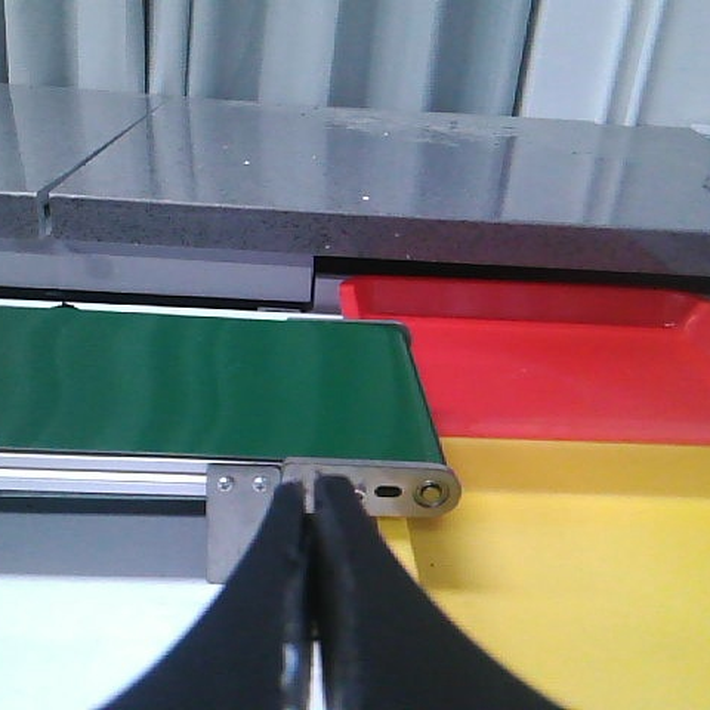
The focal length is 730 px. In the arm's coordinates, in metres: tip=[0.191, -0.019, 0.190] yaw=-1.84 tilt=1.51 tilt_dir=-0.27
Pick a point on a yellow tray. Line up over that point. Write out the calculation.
Yellow tray: at (614, 570)
Spot straight below the gripper: below the picture
Gap right in the picture ≈ 0.156 m
Gap up in the picture ≈ 0.194 m
Picture right, in the arm's axes = (cos(yaw), sin(yaw)) = (cos(-1.84), sin(-1.84)) = (-0.266, -0.964)
Picture up, in the arm's axes = (-sin(yaw), cos(yaw)) = (0.964, -0.266)
Move = gap right × picture right + gap up × picture up = 0.156 × (-0.266, -0.964) + 0.194 × (0.964, -0.266) = (0.146, -0.202) m
New position = tip + move = (0.191, -0.019) + (0.146, -0.202) = (0.337, -0.221) m
Length of the move = √(0.146² + (-0.202)²) = 0.249 m
Lined up to begin with (within 0.02 m)? 0.249 ≥ 0.02, so no
